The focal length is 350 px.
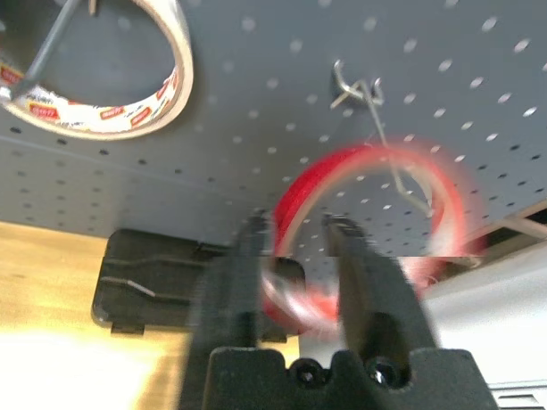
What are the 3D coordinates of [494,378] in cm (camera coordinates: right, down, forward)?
(28.8, 22.6, 46.1)

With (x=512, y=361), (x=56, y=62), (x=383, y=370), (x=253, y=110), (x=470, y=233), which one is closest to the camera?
(x=383, y=370)

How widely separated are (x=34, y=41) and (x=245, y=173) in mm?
137

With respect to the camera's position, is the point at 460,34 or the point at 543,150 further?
the point at 543,150

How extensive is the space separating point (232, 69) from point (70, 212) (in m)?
0.193

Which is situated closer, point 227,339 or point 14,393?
point 227,339

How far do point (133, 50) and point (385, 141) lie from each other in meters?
0.153

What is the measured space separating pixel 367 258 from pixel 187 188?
0.617ft

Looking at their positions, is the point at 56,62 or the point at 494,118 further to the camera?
the point at 494,118

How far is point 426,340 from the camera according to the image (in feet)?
0.243

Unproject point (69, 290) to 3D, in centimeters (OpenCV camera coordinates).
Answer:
(-18.0, 7.5, 30.7)

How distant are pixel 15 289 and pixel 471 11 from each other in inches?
14.39

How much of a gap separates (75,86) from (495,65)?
0.211 metres

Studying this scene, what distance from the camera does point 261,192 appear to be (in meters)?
0.268

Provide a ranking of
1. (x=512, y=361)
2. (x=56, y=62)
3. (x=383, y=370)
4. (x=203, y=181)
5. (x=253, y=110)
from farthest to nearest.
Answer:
(x=512, y=361)
(x=203, y=181)
(x=253, y=110)
(x=56, y=62)
(x=383, y=370)

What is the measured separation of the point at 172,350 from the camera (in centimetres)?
32.2

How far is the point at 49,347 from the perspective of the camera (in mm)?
281

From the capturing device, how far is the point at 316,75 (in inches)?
7.15

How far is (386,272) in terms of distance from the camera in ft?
0.309

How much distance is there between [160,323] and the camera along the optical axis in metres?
0.299

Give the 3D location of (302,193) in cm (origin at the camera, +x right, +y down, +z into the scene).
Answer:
(1.0, -0.4, 12.5)

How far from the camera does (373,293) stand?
0.087 m

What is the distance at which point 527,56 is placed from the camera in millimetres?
178
